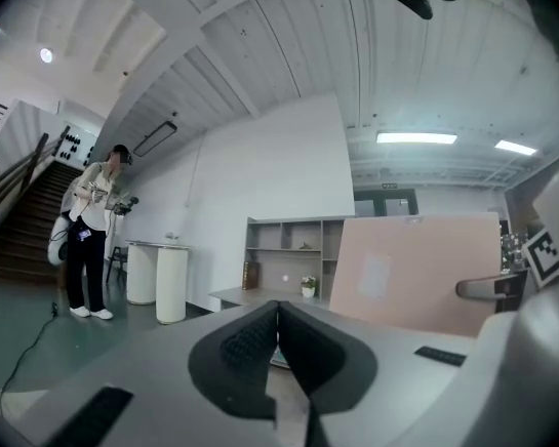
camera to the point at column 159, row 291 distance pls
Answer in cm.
114.4 centimeters
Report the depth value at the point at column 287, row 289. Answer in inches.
46.4 inches
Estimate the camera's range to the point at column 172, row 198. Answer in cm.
210.4 centimeters
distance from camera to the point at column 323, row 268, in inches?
43.6 inches
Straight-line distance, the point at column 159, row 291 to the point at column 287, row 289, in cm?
118.4 centimeters
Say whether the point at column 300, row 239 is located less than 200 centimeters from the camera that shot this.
Yep
